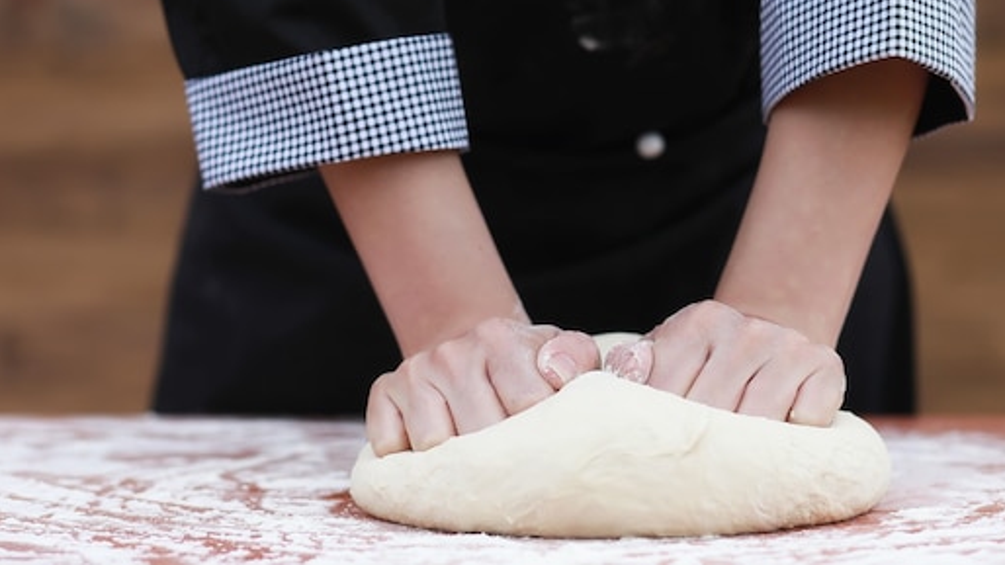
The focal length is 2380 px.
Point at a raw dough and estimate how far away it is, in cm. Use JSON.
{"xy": [630, 470], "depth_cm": 100.1}
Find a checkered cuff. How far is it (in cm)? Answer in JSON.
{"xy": [327, 110], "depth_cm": 110.3}
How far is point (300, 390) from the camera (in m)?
1.433
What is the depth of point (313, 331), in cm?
140.5
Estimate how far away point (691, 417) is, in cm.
102.1
